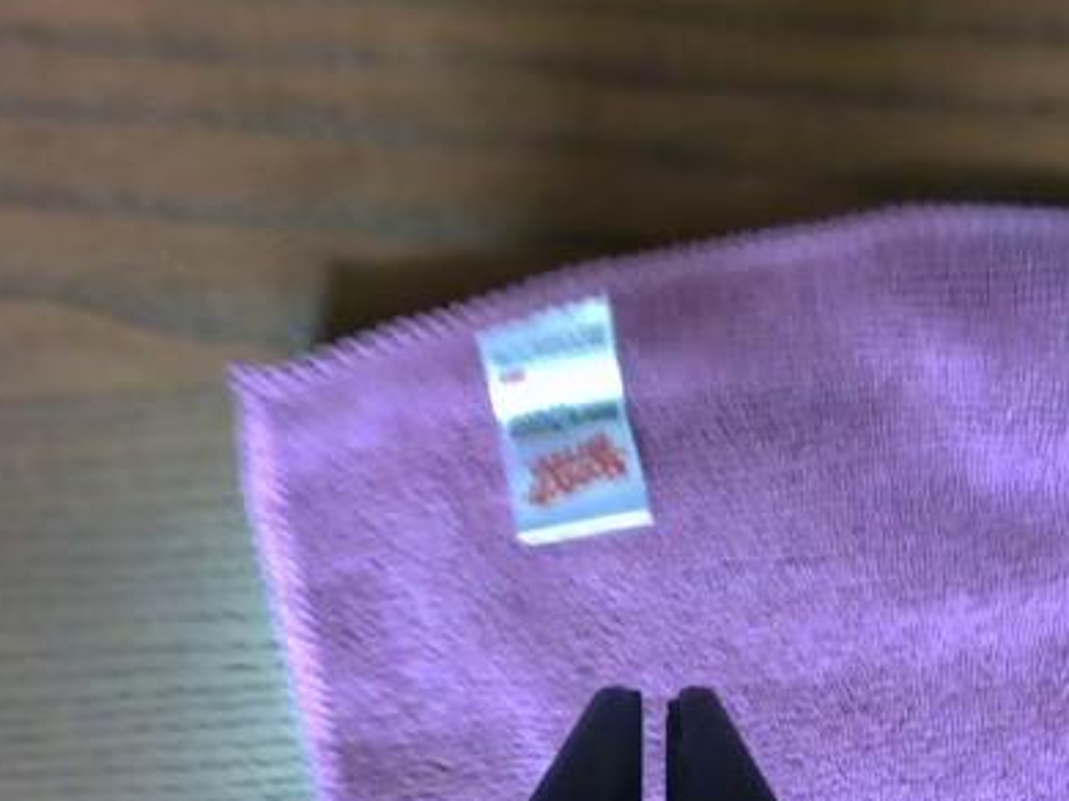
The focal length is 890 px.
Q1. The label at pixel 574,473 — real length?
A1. I'd put the label at pixel 574,473 at 0.036 m.

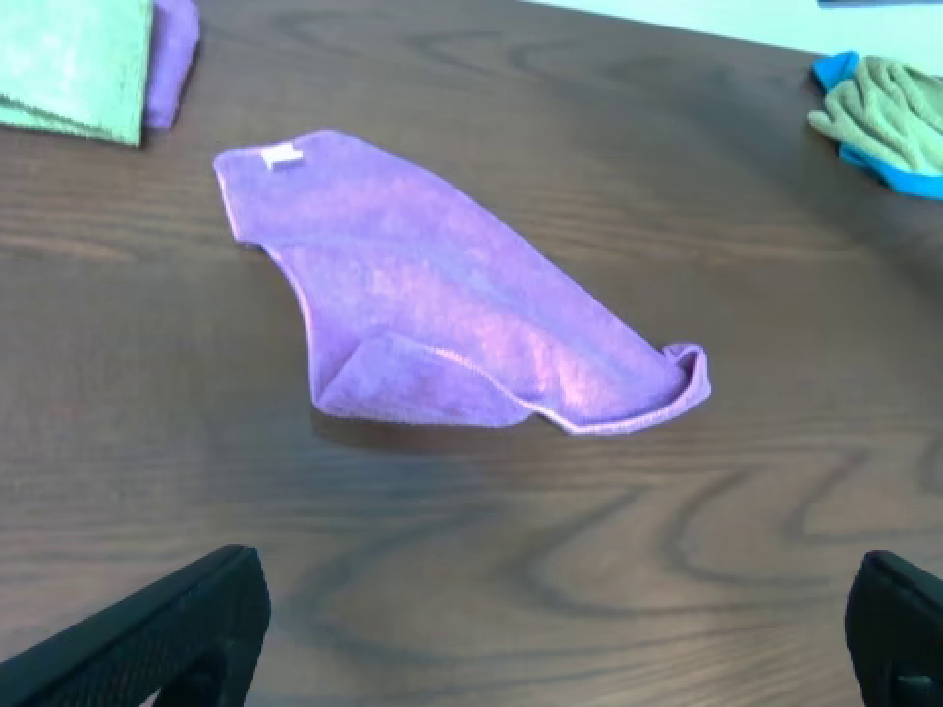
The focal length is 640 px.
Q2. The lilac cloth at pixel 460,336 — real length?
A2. I'd put the lilac cloth at pixel 460,336 at 0.282 m.

